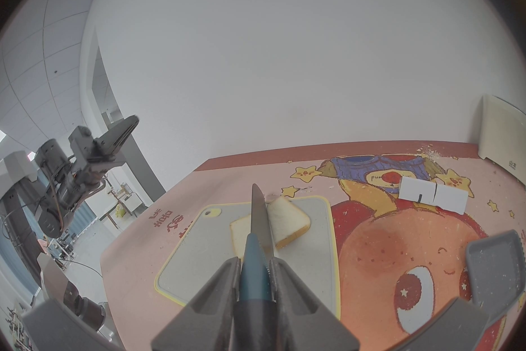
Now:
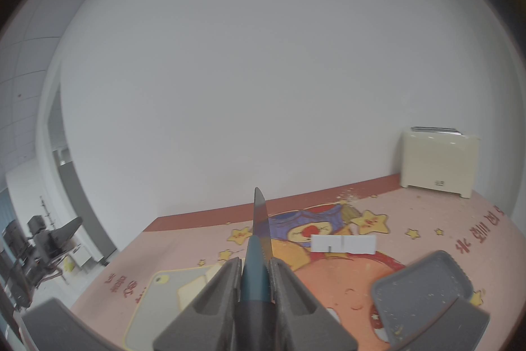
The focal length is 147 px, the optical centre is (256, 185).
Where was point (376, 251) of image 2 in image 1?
[465, 212]
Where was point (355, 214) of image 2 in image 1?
[438, 170]
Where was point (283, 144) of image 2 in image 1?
[362, 77]
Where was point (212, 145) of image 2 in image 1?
[277, 74]
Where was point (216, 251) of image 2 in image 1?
[278, 187]
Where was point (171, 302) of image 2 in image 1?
[221, 238]
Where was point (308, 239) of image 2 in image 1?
[391, 185]
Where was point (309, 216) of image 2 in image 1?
[389, 163]
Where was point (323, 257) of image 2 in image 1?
[411, 206]
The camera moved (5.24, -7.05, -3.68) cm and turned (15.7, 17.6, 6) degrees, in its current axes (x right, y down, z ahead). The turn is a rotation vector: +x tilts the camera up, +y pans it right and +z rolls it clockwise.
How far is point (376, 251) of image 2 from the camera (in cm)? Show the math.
Same point in image 1: (465, 212)
Lens distortion: too large to triangulate
Estimated depth ~ 19.3 cm
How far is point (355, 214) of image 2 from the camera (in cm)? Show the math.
Same point in image 1: (438, 170)
Lens distortion: too large to triangulate
Estimated depth ~ 29.4 cm
